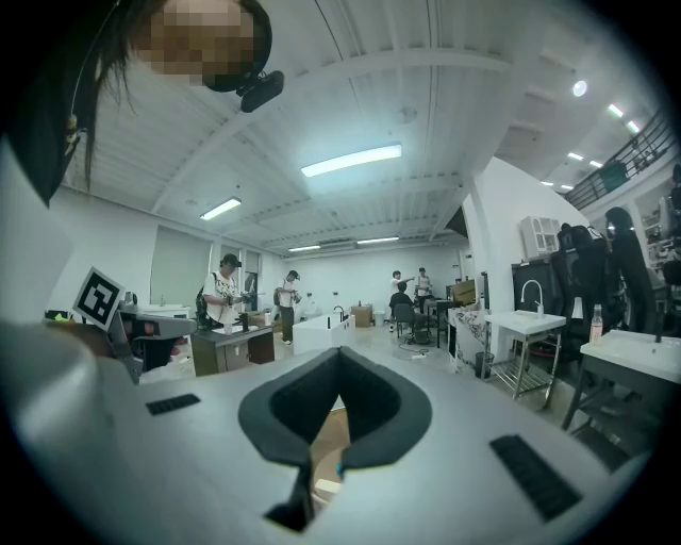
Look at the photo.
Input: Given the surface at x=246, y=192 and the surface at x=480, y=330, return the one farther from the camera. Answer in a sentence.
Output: Of the surface at x=246, y=192 and the surface at x=480, y=330, the more remote from the camera is the surface at x=246, y=192.
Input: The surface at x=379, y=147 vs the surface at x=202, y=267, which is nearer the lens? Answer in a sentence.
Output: The surface at x=379, y=147 and the surface at x=202, y=267 differ in depth, and the closer of them is the surface at x=379, y=147.
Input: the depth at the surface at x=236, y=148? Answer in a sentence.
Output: The distance between the lens and the surface at x=236, y=148 is 146 centimeters.
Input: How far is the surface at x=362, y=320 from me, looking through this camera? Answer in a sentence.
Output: The surface at x=362, y=320 has a depth from the camera of 458 centimeters.
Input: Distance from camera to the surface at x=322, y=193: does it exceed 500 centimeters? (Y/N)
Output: N
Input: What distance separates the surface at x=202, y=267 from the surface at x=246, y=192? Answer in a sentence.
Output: The vector from the surface at x=202, y=267 to the surface at x=246, y=192 has a length of 242 centimeters.
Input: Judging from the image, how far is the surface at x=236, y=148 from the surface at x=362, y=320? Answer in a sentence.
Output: As the crow flies, the surface at x=236, y=148 to the surface at x=362, y=320 is 472 centimeters.
